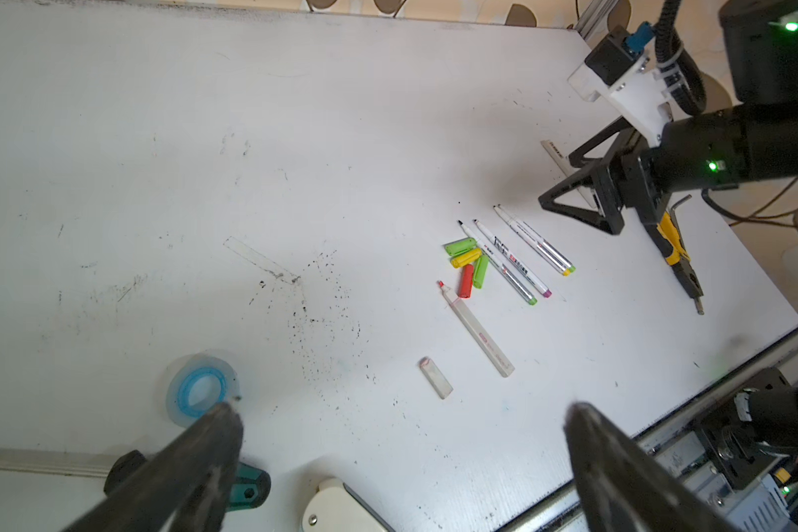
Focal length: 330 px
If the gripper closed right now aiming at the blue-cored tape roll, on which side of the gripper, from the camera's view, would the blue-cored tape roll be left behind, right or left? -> Left.
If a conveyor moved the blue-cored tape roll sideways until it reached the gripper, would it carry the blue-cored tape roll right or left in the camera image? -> Right.
